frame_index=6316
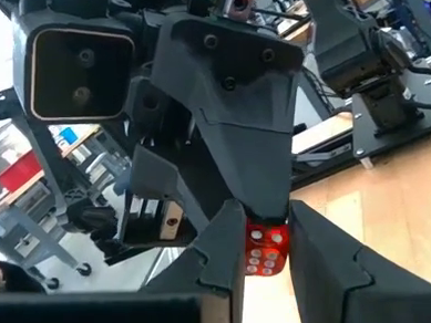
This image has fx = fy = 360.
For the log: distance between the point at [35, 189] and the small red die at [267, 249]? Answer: 147.8 inches
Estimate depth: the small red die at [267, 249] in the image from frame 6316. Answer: 4.2 inches
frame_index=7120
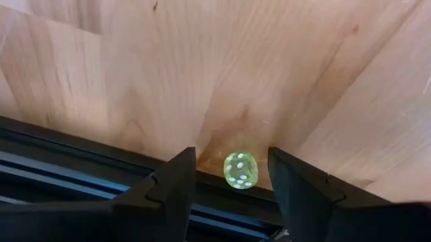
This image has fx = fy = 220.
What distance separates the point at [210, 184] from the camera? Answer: 4.7 inches
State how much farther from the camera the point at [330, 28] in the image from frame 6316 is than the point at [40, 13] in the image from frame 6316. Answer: 9.5 inches
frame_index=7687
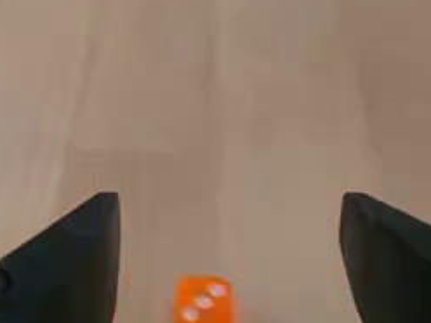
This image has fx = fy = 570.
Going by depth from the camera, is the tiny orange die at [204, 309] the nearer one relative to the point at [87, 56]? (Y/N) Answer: Y
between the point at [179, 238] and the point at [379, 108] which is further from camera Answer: The point at [379, 108]
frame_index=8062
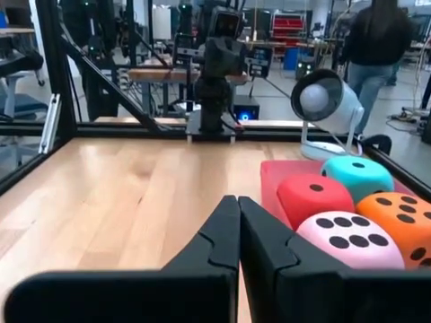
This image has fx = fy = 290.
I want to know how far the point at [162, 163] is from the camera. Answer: 23.8 inches
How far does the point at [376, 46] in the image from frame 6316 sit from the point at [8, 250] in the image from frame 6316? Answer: 150.4 inches
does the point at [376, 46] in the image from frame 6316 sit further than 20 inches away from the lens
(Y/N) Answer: N
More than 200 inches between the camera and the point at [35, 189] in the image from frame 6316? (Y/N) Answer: N
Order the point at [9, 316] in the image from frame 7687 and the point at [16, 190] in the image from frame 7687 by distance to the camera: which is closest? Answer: The point at [9, 316] in the image from frame 7687
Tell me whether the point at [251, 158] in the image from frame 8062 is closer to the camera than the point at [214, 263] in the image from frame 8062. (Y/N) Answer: N
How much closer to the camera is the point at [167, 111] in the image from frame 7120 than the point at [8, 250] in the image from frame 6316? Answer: 131.5 inches
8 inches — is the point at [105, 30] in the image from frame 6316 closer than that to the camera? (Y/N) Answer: Y
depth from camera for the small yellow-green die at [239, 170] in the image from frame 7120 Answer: 4.2 inches
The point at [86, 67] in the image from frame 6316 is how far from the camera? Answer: 6.5 inches
